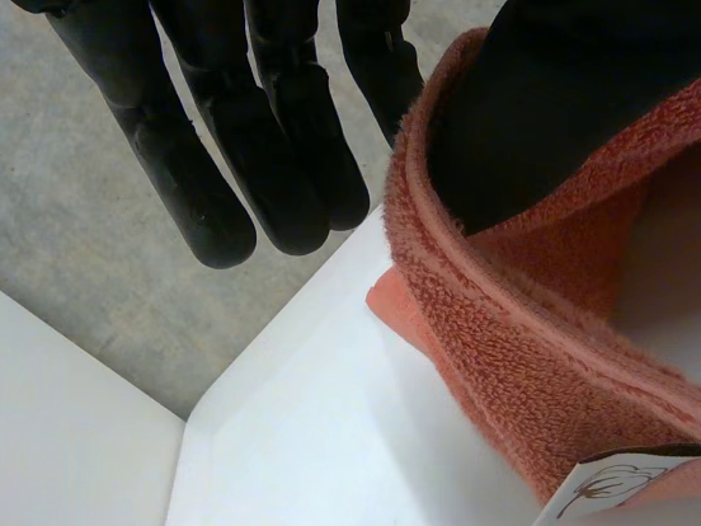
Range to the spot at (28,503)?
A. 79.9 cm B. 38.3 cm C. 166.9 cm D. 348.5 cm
B.
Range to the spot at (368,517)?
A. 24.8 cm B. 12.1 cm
A.
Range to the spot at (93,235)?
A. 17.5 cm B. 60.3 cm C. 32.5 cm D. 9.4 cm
B.
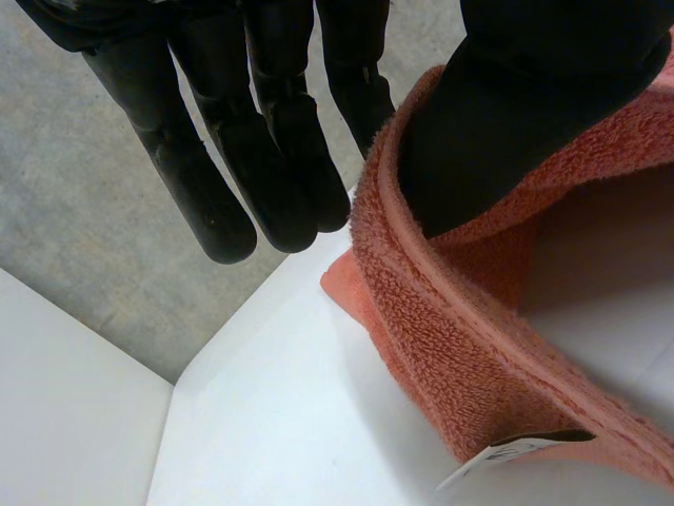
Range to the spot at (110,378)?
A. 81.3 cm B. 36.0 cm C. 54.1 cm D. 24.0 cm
C.
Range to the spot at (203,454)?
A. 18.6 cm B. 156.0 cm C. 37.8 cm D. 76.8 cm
C.
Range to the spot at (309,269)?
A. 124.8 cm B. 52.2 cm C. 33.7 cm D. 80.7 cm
B.
